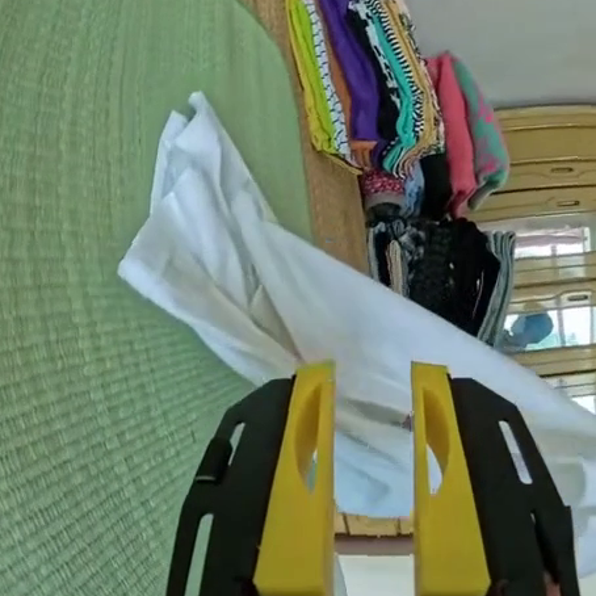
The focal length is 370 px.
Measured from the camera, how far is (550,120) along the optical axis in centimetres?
109.8

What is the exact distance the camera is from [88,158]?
19.7 cm

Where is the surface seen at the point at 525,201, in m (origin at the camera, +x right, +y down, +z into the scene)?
(0.767, -0.374, 1.129)

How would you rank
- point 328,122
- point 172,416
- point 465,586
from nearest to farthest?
1. point 465,586
2. point 172,416
3. point 328,122

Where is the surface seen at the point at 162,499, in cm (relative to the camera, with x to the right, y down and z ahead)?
(-8.4, 11.0, 18.9)

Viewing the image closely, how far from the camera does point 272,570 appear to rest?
0.057 m

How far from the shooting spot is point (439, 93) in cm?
84.8

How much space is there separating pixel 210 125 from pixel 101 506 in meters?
0.292

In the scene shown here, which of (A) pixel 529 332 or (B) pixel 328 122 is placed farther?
(A) pixel 529 332

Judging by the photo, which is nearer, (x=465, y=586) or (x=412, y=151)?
(x=465, y=586)

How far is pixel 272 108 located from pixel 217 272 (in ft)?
1.016

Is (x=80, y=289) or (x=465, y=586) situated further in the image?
(x=80, y=289)

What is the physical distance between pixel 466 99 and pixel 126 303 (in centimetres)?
95.3

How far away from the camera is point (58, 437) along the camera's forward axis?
0.147 metres

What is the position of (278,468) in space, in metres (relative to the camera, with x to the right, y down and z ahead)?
(-0.005, 0.038, 0.080)

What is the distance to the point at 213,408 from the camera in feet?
0.843

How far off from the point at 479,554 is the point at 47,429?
0.175 m

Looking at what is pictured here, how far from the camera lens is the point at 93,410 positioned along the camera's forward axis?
6.71 inches

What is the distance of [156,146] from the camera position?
25.4 centimetres

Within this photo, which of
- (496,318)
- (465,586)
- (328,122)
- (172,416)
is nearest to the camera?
(465,586)

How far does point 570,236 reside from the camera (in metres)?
1.093

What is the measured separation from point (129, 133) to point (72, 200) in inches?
2.82

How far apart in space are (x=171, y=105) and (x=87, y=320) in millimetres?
183
